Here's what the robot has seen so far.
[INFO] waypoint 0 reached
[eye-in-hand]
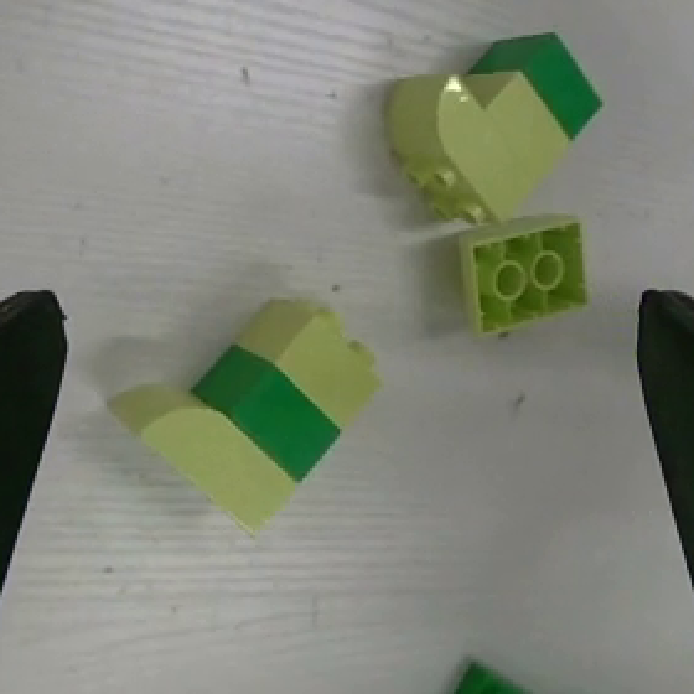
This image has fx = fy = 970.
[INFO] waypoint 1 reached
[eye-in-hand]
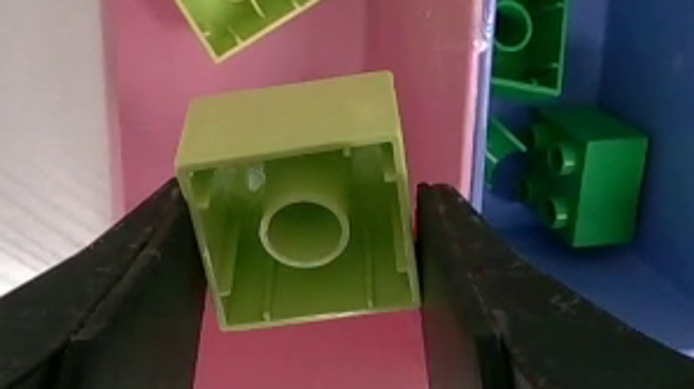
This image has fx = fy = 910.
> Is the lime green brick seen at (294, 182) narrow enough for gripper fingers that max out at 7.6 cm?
yes
